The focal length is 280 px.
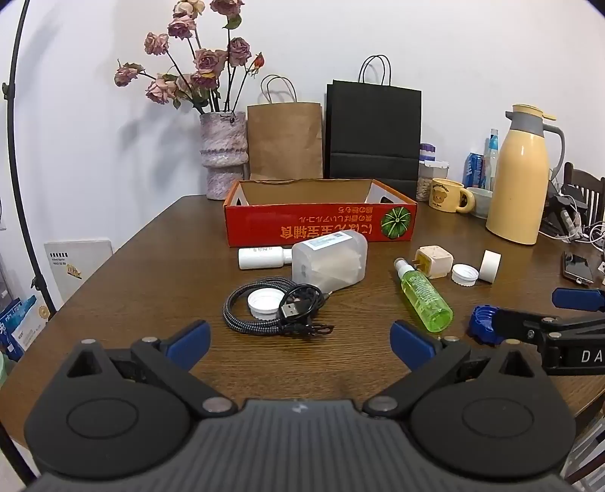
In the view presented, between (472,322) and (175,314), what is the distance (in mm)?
325

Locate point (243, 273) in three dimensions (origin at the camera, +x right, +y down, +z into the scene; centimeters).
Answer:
(-7.8, 2.8, 38.1)

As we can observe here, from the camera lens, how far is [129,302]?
305mm

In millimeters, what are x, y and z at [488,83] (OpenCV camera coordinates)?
(664, -600, 699)

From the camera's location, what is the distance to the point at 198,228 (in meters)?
0.539

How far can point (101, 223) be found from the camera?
2.808 feet

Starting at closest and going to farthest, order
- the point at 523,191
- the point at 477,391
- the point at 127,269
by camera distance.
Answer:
the point at 477,391
the point at 127,269
the point at 523,191

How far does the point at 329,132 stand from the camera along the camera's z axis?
69.2 centimetres

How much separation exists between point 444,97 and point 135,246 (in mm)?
961

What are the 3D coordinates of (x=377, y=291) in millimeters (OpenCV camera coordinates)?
(96, 48, 341)

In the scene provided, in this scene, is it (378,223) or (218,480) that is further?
(378,223)

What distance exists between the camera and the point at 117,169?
782 mm

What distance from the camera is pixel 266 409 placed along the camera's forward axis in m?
0.058

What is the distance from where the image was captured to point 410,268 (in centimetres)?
34.1

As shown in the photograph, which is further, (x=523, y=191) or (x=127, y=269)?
(x=523, y=191)

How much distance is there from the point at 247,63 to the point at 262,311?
0.737 meters

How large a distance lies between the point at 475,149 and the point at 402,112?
371mm

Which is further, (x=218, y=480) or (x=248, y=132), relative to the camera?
(x=248, y=132)

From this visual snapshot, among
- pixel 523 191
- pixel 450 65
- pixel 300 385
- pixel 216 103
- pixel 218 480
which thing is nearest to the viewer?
pixel 218 480

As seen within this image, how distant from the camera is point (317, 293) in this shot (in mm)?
285

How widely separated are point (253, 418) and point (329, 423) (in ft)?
0.054

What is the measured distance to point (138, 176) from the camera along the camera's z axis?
0.801 m

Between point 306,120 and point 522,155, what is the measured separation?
55.5cm
